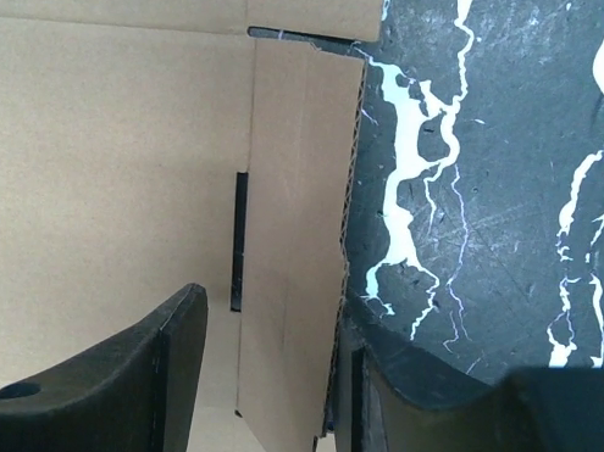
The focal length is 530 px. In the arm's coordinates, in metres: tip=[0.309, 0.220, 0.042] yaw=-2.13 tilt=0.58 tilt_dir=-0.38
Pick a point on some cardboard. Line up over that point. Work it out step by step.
Cardboard: at (32, 96)
Where the gripper would land: (268, 280)
Error right in the picture ≈ -0.074 m
Error up in the picture ≈ 0.054 m
Picture right, in the arm's axes = (cos(yaw), sin(yaw)) = (cos(-2.13), sin(-2.13)) = (-0.531, -0.848)
Picture up, in the arm's axes = (-sin(yaw), cos(yaw)) = (0.848, -0.531)
Move = error right × picture right + error up × picture up = -0.074 × (-0.531, -0.848) + 0.054 × (0.848, -0.531) = (0.085, 0.034) m
Goal = tip + move = (0.309, 0.220) + (0.085, 0.034) = (0.394, 0.254) m
Length of the move = √(0.085² + 0.034²) = 0.092 m
Already lined up (within 0.02 m)? 0.092 ≥ 0.02, so no
